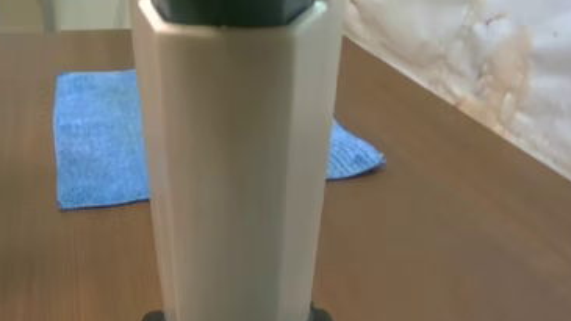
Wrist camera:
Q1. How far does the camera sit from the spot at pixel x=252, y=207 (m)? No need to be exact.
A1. Somewhere near 0.06 m.

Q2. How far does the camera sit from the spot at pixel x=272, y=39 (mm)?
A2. Roughly 51 mm.

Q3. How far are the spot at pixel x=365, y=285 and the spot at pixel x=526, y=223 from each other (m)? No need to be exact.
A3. Somewhere around 0.18 m.

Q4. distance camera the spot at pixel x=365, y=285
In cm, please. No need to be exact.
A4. 37 cm, roughly.

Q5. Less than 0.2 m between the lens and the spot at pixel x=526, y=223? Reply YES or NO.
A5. NO

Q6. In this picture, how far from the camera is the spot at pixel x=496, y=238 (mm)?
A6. The depth is 442 mm.

